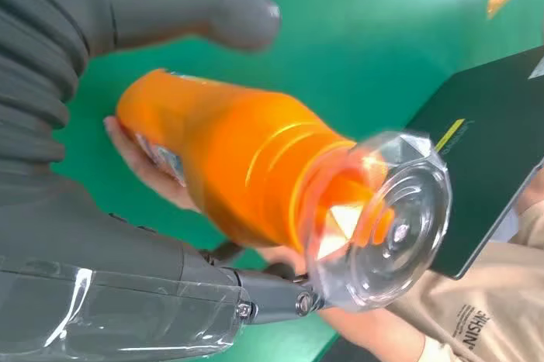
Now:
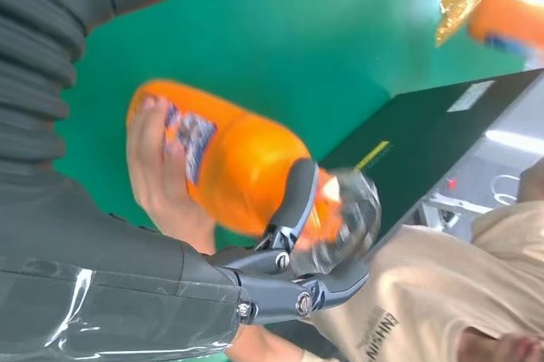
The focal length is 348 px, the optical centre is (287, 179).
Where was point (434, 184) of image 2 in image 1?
out of view
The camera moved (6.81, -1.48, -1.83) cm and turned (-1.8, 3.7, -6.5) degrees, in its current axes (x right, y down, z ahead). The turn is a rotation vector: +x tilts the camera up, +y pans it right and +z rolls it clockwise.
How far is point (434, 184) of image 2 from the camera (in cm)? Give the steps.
Same point in image 1: out of view, so can't triangulate
Depth ≈ 34.2 cm
